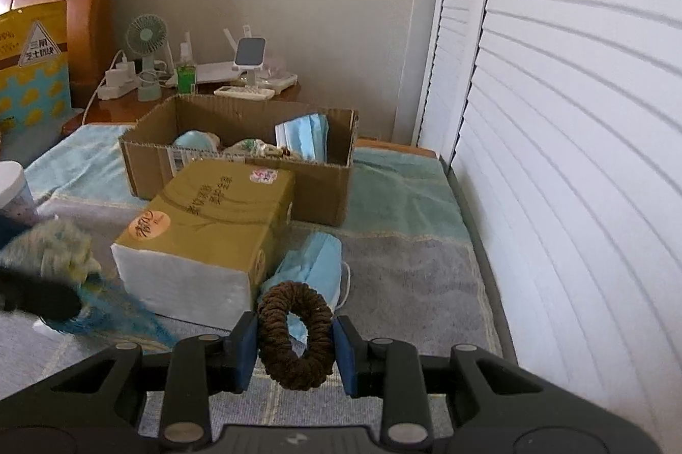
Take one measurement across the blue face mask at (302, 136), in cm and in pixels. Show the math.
Real size ≈ 5.6 cm
Endpoints: (275, 135), (326, 138)
Size in the image = sqrt((326 - 275)^2 + (138 - 135)^2) = 51 px
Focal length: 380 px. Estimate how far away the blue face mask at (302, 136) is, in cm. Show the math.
Distance = focal length * real size / size in the image = 380 * 5.6 / 51 = 41.7 cm
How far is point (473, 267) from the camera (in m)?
0.306
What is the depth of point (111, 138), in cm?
49.9
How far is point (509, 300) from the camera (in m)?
0.273
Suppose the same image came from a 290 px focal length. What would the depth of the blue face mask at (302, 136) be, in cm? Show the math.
Distance = focal length * real size / size in the image = 290 * 5.6 / 51 = 31.8 cm
